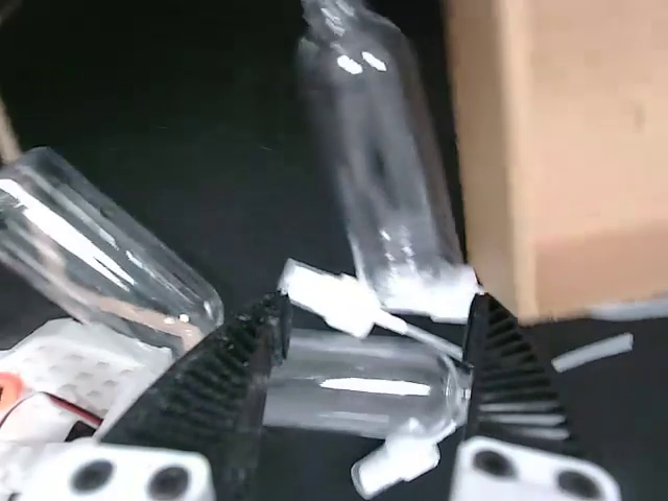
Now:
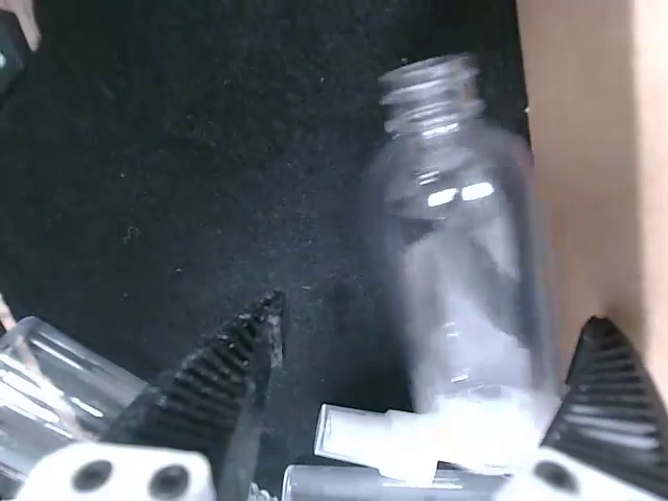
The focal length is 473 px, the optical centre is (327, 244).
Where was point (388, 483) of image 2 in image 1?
[333, 341]
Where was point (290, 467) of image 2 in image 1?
hidden
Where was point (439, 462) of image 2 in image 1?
[375, 323]
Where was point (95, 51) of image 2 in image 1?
out of view
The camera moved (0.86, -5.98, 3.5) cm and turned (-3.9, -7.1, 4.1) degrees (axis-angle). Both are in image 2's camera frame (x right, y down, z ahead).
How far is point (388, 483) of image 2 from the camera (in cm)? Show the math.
Same point in image 1: (333, 341)
Lens distortion: small
Without the rotation = (333, 341) rotated by (3.9, 7.1, -4.1) degrees = (397, 306)
Disparity in y = 306 - 483 = -177 px
Pixels from centre = 306 - 244 = 62 px
Depth = (focal length * move down - pixels from centre * move ahead) / disparity = (473 * (-5.98) - 62 * 3.5) / (-177) = (-2828.54 - 217) / (-177) = -3045.54 / (-177) = 17.2 cm
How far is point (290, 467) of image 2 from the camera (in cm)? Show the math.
Same point in image 1: hidden, so can't triangulate
Depth by eye ≈ 18.4 cm
